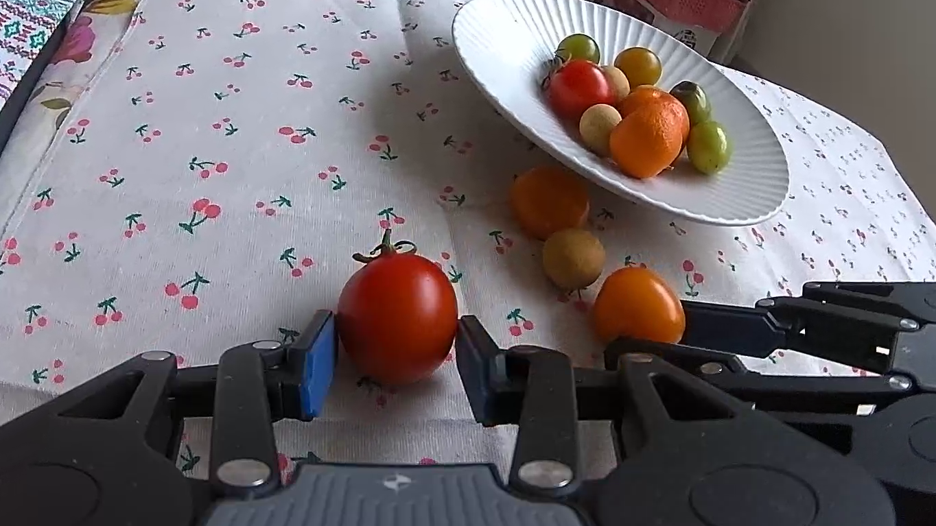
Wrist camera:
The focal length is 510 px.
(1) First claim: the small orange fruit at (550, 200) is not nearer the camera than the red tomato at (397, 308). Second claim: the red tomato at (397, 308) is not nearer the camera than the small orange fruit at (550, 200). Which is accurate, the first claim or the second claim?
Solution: the first claim
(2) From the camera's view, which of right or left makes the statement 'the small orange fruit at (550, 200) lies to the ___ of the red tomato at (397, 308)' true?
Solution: right
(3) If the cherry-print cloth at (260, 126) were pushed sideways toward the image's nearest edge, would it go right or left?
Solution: left
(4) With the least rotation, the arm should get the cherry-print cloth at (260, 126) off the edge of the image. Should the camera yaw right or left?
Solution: right
